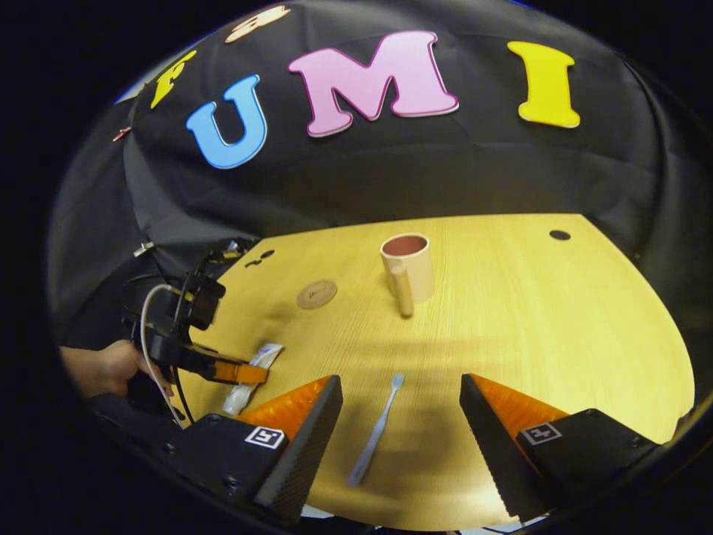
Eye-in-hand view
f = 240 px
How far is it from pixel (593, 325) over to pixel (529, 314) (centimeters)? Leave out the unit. 11.5
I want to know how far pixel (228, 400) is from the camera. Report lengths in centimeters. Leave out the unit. 26.5
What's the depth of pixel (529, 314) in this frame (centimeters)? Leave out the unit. 27.9
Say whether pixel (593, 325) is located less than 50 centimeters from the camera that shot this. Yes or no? yes
